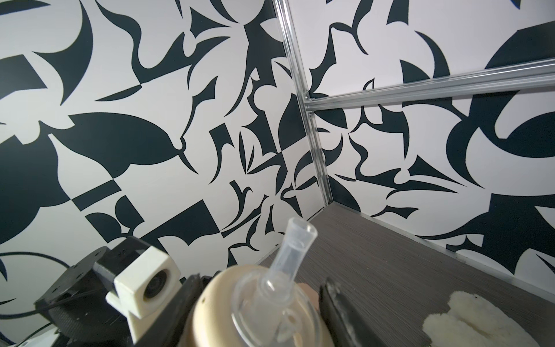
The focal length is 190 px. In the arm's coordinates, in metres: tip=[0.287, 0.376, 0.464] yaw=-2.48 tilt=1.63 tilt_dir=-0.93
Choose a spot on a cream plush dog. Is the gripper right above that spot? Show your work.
Cream plush dog: pixel (475, 324)
Spot straight below the gripper: (268, 286)
Error right in the picture ≈ 0.222 m
Error up in the picture ≈ 0.130 m, after correcting for the viewing angle (in raw pixels, the point is below the landing spot)
Picture right, in the arm's axes = (cos(yaw), sin(yaw)) = (cos(-2.48), sin(-2.48)) = (-0.789, -0.614)
Picture up, in the arm's axes = (-sin(yaw), cos(yaw)) = (0.614, -0.789)
Move = error right × picture right + error up × picture up = 0.222 × (-0.789, -0.614) + 0.130 × (0.614, -0.789) = (-0.095, -0.239) m
Target = tip + move = (0.287, 0.376) + (-0.095, -0.239) = (0.192, 0.137) m
Length of the move = √((-0.095)² + (-0.239)²) = 0.257 m
Lined up (within 0.02 m)? 0.257 ≥ 0.02, so no
